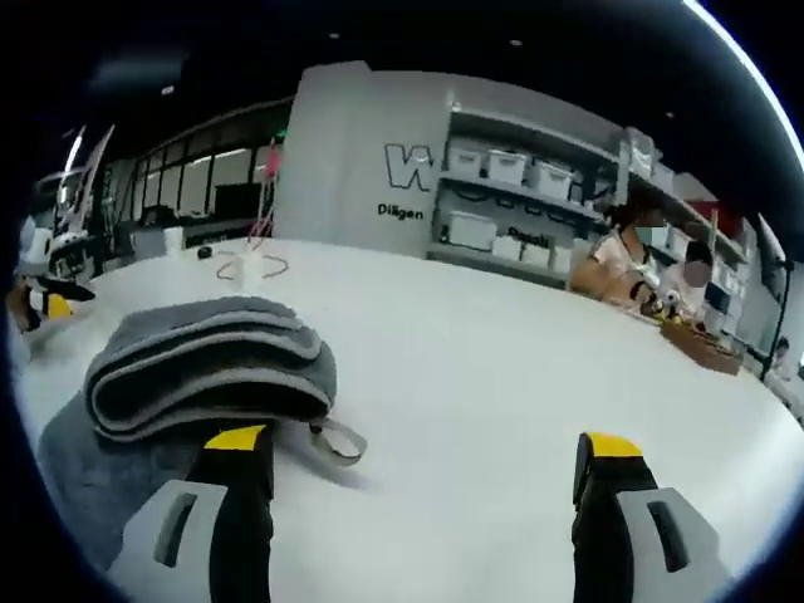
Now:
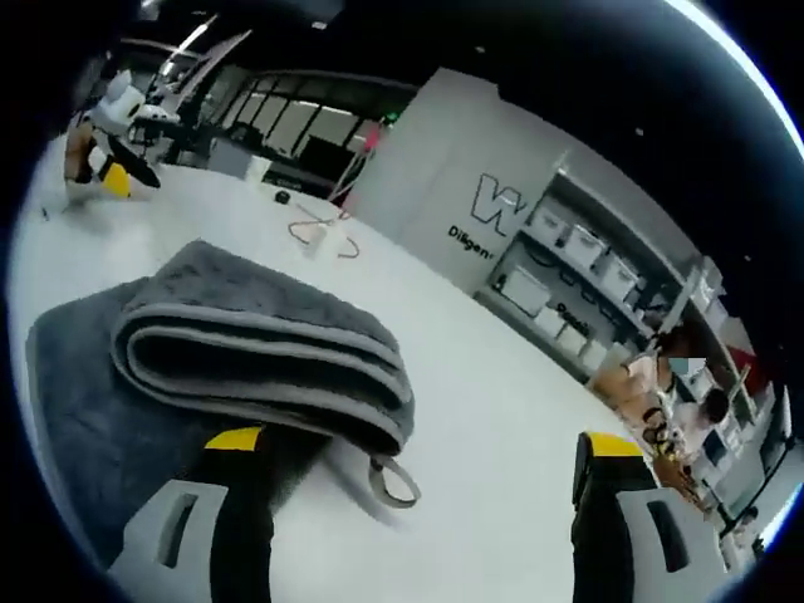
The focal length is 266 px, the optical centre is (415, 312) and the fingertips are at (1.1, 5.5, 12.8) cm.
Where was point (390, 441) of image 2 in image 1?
[310, 399]
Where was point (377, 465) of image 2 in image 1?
[316, 429]
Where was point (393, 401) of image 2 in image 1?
[294, 359]
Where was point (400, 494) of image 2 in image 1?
[346, 450]
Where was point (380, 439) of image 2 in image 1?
[298, 400]
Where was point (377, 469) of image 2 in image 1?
[317, 432]
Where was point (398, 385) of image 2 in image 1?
[293, 342]
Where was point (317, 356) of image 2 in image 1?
[206, 343]
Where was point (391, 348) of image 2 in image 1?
[276, 314]
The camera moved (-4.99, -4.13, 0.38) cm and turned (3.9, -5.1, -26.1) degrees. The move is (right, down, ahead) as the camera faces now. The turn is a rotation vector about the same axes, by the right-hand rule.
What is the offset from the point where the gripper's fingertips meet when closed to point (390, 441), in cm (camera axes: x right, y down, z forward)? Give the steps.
In image 1: (310, 399)
Lens distortion: too large to triangulate
Depth ≈ 14.0 cm
Right of the camera ≈ -1.4 cm
Down from the camera ≈ 7.4 cm
Offset = (right, down, depth) - fingertips = (-1.4, 7.4, 14.0) - (1.1, 5.5, 12.8) = (-2.5, 1.9, 1.2) cm
Between the fingers? no
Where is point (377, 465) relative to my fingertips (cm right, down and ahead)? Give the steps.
In image 1: (316, 429)
Lens distortion: too large to triangulate
Depth ≈ 13.9 cm
Right of the camera ≈ -2.2 cm
Down from the camera ≈ 9.1 cm
Offset = (right, down, depth) - fingertips = (-2.2, 9.1, 13.9) - (1.1, 5.5, 12.8) = (-3.3, 3.6, 1.1) cm
Between the fingers? no
